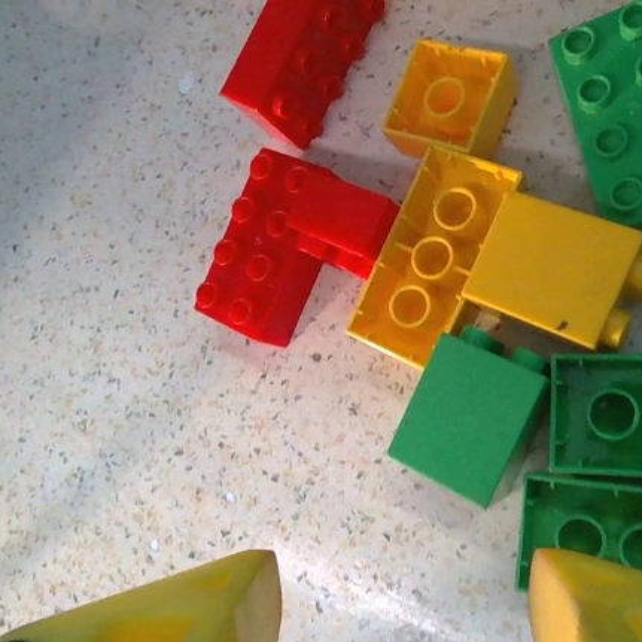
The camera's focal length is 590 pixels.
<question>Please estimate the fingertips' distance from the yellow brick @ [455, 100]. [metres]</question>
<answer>0.148 meters</answer>
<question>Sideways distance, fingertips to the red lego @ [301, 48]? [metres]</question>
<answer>left: 0.034 meters</answer>
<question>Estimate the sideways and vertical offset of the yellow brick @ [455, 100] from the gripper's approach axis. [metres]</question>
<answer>right: 0.017 meters / up: 0.066 meters</answer>
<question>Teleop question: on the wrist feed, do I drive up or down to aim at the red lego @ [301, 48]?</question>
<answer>up</answer>
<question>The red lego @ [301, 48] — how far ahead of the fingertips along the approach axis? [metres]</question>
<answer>0.154 meters</answer>
